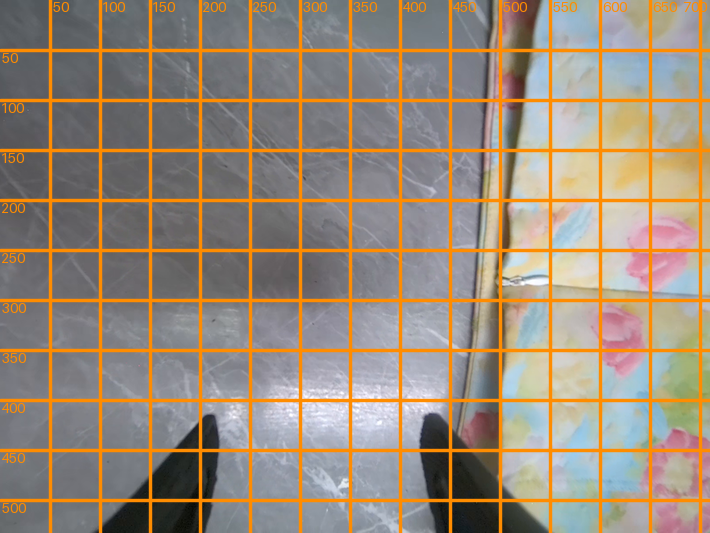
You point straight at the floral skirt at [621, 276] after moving 15.2 cm to the right and 1.4 cm up.
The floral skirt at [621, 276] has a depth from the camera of 15.0 cm.
